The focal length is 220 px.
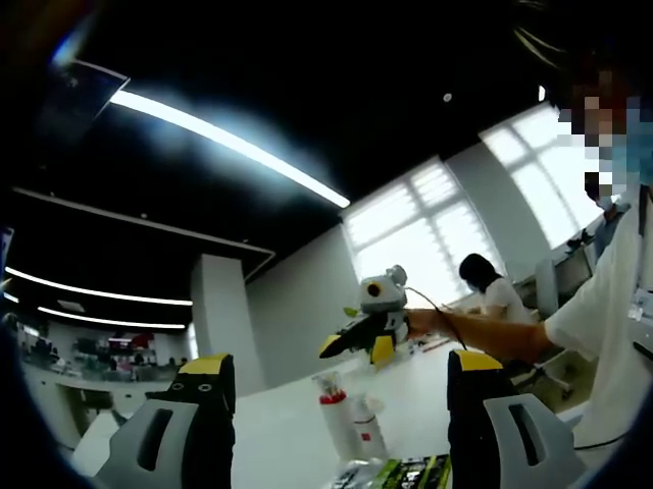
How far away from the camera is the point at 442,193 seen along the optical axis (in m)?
2.370

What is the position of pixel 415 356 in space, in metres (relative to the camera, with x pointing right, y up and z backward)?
(0.402, -0.506, -0.971)

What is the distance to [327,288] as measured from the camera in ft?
10.088

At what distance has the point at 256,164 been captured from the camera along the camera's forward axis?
7.400ft

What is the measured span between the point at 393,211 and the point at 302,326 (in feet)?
7.051

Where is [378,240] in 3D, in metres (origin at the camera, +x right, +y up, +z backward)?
(0.538, 0.212, -2.806)

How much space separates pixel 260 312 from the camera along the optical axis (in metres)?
3.795

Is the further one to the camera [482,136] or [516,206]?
[482,136]

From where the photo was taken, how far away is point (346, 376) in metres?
1.019

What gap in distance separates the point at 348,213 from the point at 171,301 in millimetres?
4220

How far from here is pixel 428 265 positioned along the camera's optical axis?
7.773ft

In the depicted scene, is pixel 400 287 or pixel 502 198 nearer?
pixel 400 287

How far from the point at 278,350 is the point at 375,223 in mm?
2636

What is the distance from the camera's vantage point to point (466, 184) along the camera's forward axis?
216.2 cm

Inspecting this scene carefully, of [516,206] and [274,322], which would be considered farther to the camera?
[274,322]

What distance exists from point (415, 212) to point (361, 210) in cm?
80.2

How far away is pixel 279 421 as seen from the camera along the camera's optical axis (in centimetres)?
47.0

